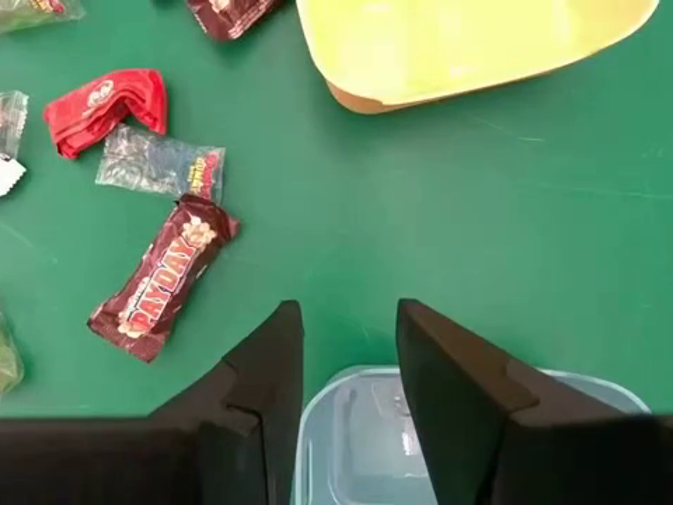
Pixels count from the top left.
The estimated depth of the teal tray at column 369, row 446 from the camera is 10.1 inches.
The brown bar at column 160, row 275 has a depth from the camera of 9.3 inches.
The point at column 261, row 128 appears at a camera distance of 10.3 inches.
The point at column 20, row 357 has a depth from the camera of 10.3 inches.
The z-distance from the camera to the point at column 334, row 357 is 10.3 inches.
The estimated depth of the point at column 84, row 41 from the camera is 10.4 inches.
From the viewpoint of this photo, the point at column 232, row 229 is 10.0 inches away.
